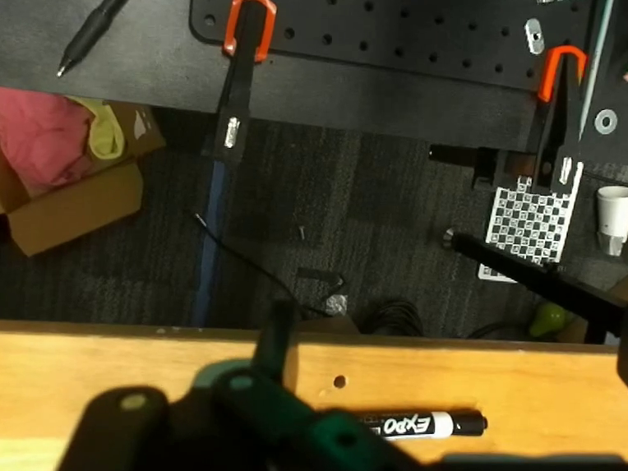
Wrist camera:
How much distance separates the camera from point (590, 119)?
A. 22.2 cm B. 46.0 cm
B
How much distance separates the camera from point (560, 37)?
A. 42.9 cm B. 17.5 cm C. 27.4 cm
A
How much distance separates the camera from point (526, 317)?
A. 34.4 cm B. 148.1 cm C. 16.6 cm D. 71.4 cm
B
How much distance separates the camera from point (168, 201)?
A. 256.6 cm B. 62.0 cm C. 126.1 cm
C
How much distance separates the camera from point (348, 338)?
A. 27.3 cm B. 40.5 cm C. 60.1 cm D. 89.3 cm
B
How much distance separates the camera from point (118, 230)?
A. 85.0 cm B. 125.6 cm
B
